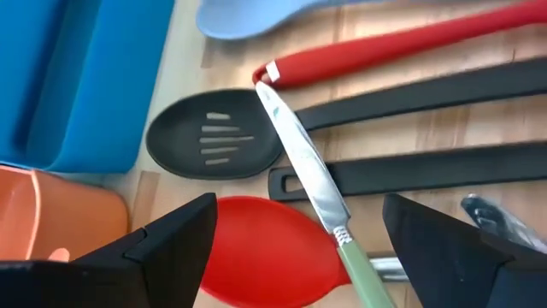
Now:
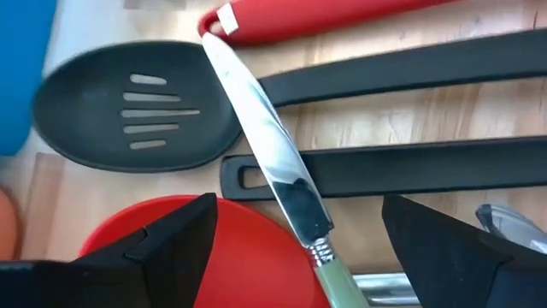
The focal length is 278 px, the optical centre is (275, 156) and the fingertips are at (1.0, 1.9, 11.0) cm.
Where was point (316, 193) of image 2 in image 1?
[338, 194]
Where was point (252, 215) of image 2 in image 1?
[291, 212]
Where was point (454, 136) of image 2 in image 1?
[448, 145]
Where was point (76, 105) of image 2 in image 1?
[172, 136]
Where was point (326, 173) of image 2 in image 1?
[347, 177]
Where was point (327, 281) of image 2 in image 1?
[347, 257]
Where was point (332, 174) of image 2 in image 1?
[352, 178]
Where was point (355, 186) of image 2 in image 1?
[368, 184]
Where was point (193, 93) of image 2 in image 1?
[249, 124]
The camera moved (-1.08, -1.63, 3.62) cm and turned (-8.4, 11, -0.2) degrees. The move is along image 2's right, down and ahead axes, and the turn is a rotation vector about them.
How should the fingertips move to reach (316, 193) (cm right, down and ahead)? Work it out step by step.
Same point in image 1: (338, 194)
Lens distortion: small
With the camera's turn undone = (338, 194) rotated by (8.4, -11, 0.2) degrees = (283, 153)
Shift in y = 153 - 193 = -40 px
Pixels from centre = 153 - 156 = -3 px
Depth = (focal length × move down - pixels from centre × move ahead) / shift = (278 × (-1.63) - (-3) × 3.62) / (-40) = (-453.14 - (-10.86)) / (-40) = -442.28 / (-40) = 11.1 cm
Right of the camera = (x - centre x) × depth / focal length = (316 - 275) × 11.1 / 278 = 1.6 cm
Down from the camera = (y - centre y) × depth / focal length = (193 - 156) × 11.1 / 278 = 1.5 cm
Offset = (right, down, depth) - fingertips = (1.6, 1.5, 11.1) - (1.0, 1.9, 11.0) = (0.6, -0.4, 0.1) cm
Between the fingers? yes
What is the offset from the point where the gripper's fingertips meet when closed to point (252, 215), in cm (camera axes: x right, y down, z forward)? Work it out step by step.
Same point in image 1: (291, 212)
Lens distortion: small
With the camera's turn undone = (291, 212) rotated by (8.4, -11, 0.2) degrees = (237, 171)
Shift in y = 171 - 215 = -44 px
Pixels from centre = 171 - 156 = 15 px
Depth = (focal length × move down - pixels from centre × move ahead) / shift = (278 × (-1.63) - 15 × 3.62) / (-44) = (-453.14 - 54.3) / (-44) = -507.44 / (-44) = 11.5 cm
Right of the camera = (x - centre x) × depth / focal length = (252 - 275) × 11.5 / 278 = -1.0 cm
Down from the camera = (y - centre y) × depth / focal length = (215 - 156) × 11.5 / 278 = 2.4 cm
Offset = (right, down, depth) - fingertips = (-1.0, 2.4, 11.5) - (1.0, 1.9, 11.0) = (-2.0, 0.5, 0.5) cm
Between the fingers? yes
